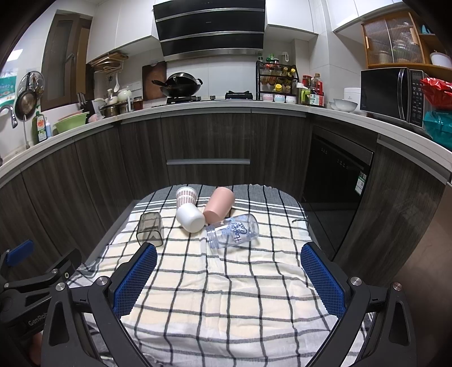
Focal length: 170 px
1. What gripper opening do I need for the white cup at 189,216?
roughly 8.7 centimetres
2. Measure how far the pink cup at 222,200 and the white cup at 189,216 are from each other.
roughly 11.0 centimetres
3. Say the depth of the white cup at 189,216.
roughly 45.5 centimetres
